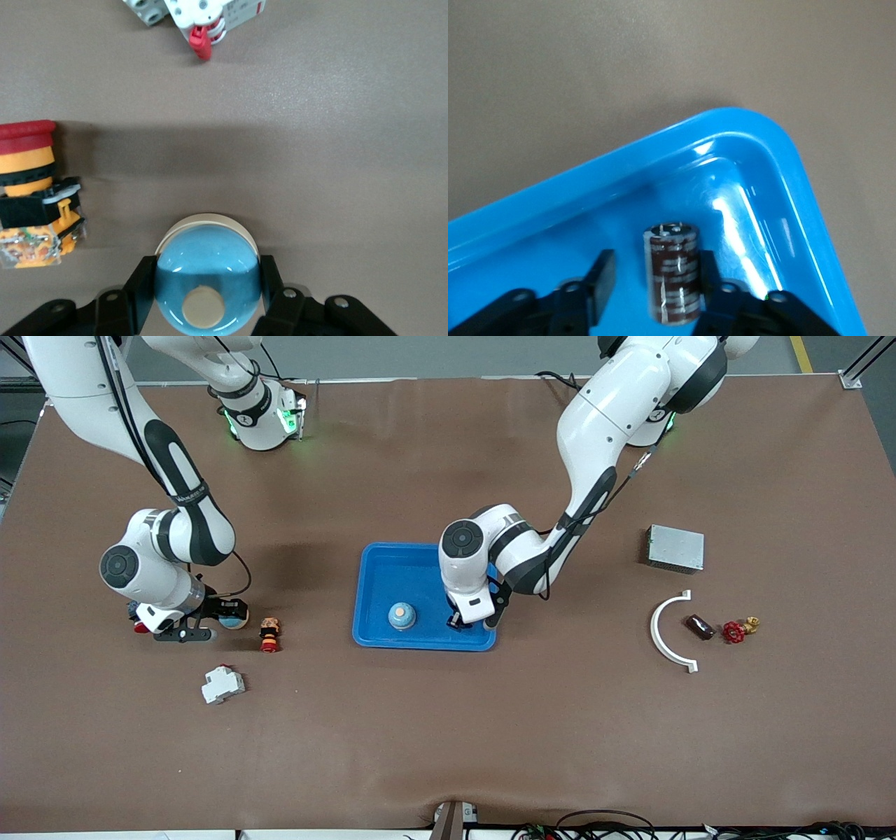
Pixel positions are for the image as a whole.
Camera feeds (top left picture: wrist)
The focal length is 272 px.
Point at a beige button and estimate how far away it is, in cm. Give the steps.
Pixel: (204, 308)
Edges: (189, 293), (218, 322)
Apparent span = √((218 − 189)² + (322 − 293)²) = 41 px
Real span ≈ 1.9 cm
Distance from the camera = focal length × real span / apparent span = 272 × 1.9 / 41 = 12.6 cm
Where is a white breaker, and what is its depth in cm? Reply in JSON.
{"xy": [196, 14], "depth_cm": 11.2}
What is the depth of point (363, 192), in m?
0.157
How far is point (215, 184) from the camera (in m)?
0.160
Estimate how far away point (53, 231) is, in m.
0.141
